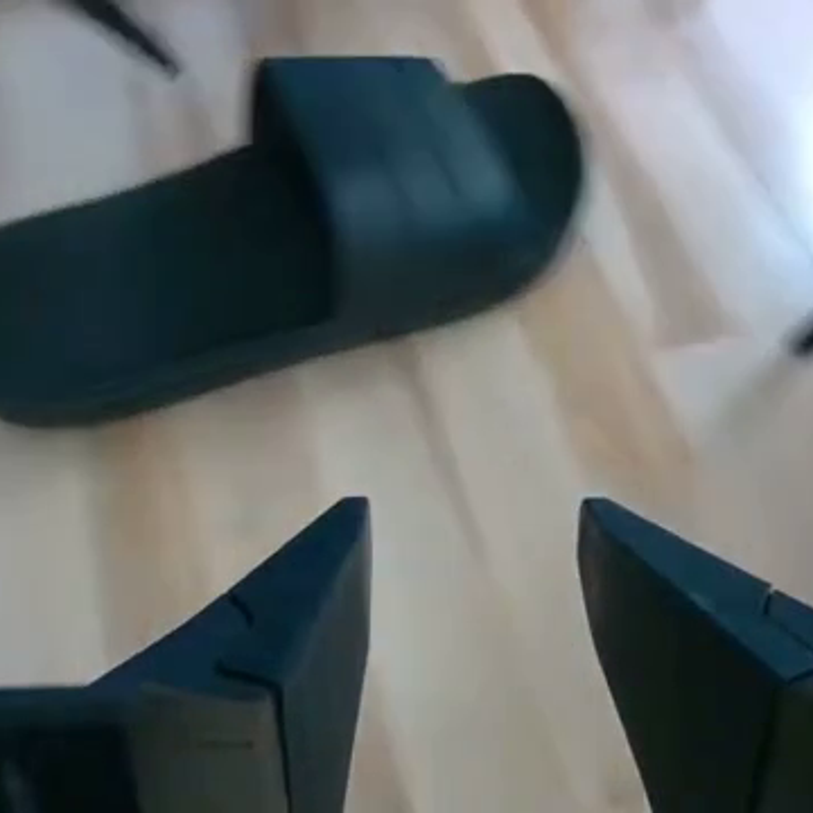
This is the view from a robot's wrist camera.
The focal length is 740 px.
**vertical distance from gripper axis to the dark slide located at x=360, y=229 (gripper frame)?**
Up: 0.025 m.

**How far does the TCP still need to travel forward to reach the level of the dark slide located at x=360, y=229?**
About 0.144 m.

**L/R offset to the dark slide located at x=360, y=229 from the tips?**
Left: 0.031 m.

